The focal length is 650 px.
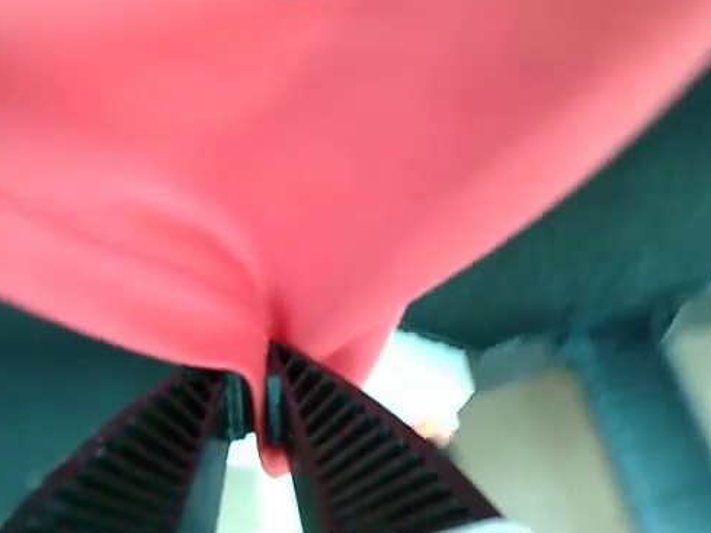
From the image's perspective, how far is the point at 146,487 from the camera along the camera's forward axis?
9.2 centimetres

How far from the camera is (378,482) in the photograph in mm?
94

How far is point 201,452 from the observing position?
0.331 feet

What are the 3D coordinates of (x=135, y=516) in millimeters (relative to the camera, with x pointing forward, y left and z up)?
(86, 29, -33)

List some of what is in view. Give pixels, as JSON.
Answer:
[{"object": "red shirt", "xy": [291, 129]}]

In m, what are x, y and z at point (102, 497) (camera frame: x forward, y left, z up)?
(0.088, 0.034, -0.031)

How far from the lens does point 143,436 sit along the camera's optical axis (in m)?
0.102

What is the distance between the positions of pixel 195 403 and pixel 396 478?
4.0cm

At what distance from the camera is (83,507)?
8.7 centimetres

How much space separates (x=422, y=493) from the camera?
92mm

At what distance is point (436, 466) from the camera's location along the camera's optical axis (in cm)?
9.6

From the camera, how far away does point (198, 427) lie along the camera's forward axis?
0.107 m
